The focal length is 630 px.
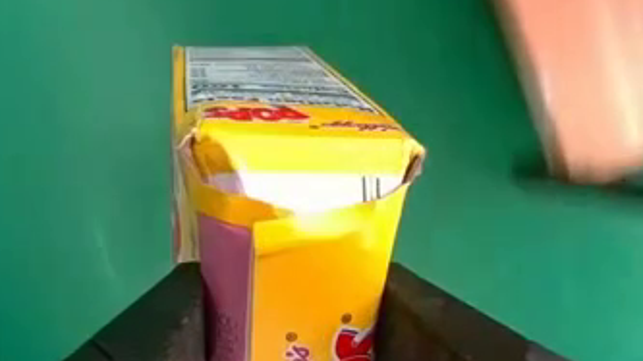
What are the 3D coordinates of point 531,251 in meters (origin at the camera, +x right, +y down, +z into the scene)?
(0.089, 0.031, 0.281)

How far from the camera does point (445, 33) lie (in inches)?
10.63

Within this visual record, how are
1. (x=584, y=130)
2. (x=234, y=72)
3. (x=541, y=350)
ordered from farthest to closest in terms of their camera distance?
(x=584, y=130) → (x=234, y=72) → (x=541, y=350)

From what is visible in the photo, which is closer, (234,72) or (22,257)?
(234,72)

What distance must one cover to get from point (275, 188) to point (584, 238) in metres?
0.228

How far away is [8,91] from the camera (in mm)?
250

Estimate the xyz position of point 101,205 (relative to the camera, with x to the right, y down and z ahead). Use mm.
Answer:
(-94, 11, 258)

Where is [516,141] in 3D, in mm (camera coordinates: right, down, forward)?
(81, -16, 277)

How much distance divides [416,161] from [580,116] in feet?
0.509

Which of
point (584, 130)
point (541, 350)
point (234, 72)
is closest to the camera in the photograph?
point (541, 350)

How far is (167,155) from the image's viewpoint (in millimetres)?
260

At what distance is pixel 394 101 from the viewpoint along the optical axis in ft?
0.885

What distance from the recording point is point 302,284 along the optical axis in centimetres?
9.3

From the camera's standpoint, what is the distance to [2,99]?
25.0cm

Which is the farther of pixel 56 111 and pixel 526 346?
pixel 56 111

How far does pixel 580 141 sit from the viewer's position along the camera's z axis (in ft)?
0.763

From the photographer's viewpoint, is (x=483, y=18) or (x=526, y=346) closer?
(x=526, y=346)

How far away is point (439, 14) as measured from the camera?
0.269 metres

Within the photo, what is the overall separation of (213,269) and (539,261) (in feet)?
0.715

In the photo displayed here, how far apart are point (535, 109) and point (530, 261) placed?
75 mm

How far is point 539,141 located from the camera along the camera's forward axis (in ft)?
0.912

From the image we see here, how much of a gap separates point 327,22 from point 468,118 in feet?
0.235
